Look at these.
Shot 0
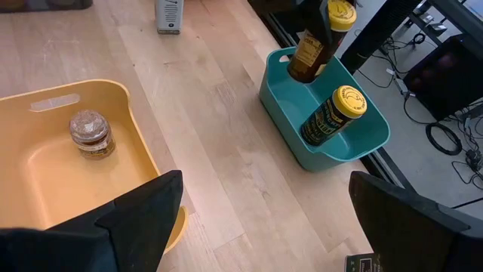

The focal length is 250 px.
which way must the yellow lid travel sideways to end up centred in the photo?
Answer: left
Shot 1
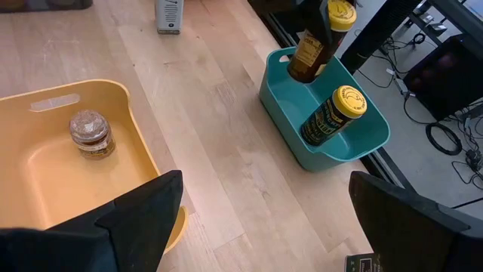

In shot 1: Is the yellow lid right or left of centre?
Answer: right
